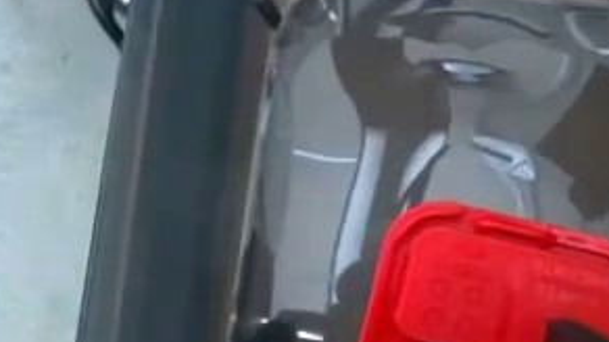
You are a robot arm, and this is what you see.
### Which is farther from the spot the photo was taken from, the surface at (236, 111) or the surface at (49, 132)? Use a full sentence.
Between the surface at (236, 111) and the surface at (49, 132), the one lying at greater depth is the surface at (49, 132).

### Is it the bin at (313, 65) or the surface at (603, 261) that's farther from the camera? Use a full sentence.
Depth comparison of the bin at (313, 65) and the surface at (603, 261): the farther is the bin at (313, 65).

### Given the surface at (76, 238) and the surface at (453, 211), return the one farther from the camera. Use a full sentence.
Out of the surface at (76, 238) and the surface at (453, 211), the one further from the camera is the surface at (76, 238).

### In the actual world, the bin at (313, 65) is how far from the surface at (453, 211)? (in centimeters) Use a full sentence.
Measured in 3D, the distance from the bin at (313, 65) to the surface at (453, 211) is 10.6 centimetres.

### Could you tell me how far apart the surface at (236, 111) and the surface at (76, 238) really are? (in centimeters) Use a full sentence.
distance from the surface at (236, 111) to the surface at (76, 238) is roughly 97.5 centimetres

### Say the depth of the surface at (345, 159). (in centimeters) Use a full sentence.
From the lens, the surface at (345, 159) is about 20.9 centimetres away.

